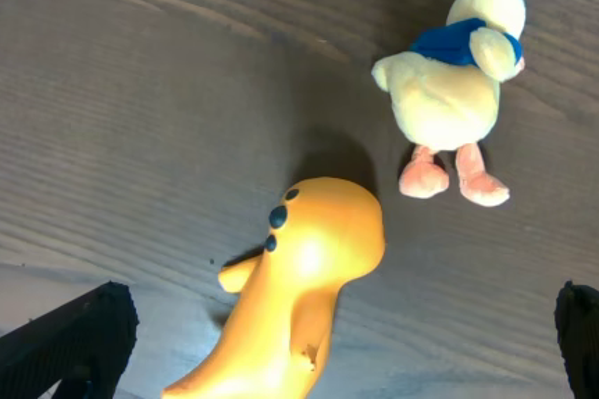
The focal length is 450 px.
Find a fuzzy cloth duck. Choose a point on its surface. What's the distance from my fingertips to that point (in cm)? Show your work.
Where the fingertips would meet: at (337, 308), depth ~ 9.5 cm
Fuzzy cloth duck: at (441, 79), depth ~ 25.5 cm
Forward = object depth - fingertip depth = 25.5 - 9.5 = 16.0 cm
Right of the fingertips ~ 5.7 cm
Down from the fingertips ~ -7.3 cm
Straight-line distance = sqrt(forward**2 + right**2 + down**2) = sqrt(16.0**2 + 5.7**2 + (-7.3)**2) = 18.5 cm
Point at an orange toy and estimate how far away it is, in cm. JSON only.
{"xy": [324, 245], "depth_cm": 24.1}
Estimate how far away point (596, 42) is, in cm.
33.5
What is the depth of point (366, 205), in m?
0.258
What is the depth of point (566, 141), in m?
0.323
